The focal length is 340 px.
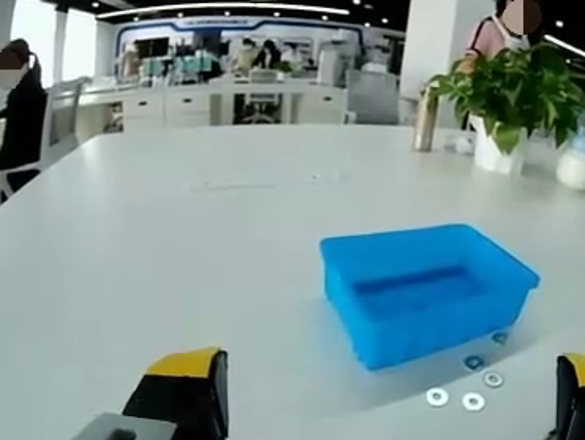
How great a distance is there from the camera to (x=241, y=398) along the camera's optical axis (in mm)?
218

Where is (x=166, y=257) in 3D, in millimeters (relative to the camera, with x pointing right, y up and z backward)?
(-154, -45, -383)

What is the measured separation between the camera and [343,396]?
215 millimetres

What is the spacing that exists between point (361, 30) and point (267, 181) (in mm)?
5082

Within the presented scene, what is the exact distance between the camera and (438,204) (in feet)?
1.701

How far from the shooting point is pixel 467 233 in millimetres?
325

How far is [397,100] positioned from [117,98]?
2400 mm

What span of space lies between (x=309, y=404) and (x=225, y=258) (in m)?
0.210

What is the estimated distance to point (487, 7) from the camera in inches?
87.40

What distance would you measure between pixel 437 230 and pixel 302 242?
0.165 meters

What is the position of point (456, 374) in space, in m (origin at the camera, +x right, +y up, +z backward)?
(0.119, -0.125, -0.219)

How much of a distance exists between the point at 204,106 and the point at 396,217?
93.05 inches

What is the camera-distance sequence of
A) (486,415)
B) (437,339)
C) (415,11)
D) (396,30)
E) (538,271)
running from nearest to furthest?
1. (486,415)
2. (437,339)
3. (538,271)
4. (415,11)
5. (396,30)

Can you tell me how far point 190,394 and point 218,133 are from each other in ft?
3.225

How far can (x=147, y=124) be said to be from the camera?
8.107 ft

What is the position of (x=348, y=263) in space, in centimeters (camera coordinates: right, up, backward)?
(5.3, -4.2, -31.7)

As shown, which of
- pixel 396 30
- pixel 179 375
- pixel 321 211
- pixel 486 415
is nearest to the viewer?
pixel 179 375

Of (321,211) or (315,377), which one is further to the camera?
(321,211)

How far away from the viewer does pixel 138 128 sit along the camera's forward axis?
248.0 cm

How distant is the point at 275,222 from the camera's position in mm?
468

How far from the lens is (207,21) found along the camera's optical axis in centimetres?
486.9

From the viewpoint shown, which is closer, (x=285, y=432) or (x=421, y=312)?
(x=285, y=432)

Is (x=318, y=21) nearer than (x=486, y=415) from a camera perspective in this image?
No
